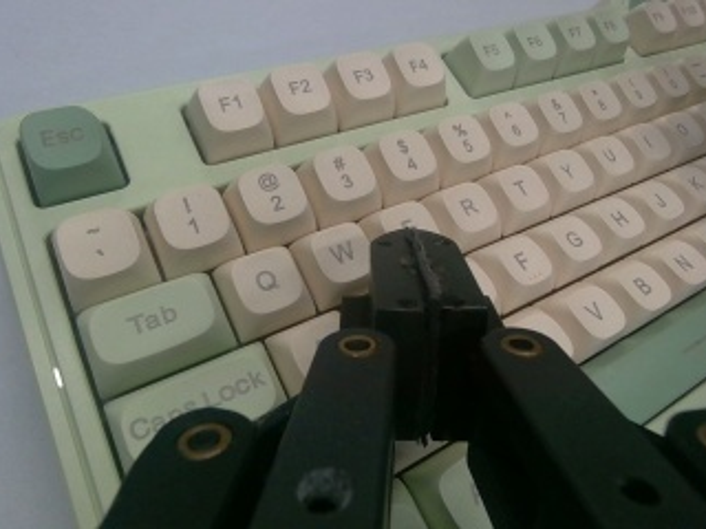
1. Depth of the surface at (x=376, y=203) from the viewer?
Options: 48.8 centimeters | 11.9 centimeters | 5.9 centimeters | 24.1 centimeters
11.9 centimeters
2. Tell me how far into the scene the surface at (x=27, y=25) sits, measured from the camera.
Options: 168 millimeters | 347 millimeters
168 millimeters
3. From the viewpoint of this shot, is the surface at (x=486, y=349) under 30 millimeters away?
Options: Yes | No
No
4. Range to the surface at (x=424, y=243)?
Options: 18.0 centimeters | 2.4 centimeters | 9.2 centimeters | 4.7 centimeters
9.2 centimeters
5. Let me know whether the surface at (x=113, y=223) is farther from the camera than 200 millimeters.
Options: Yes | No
No
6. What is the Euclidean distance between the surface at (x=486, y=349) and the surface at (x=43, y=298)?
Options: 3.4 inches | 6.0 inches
3.4 inches
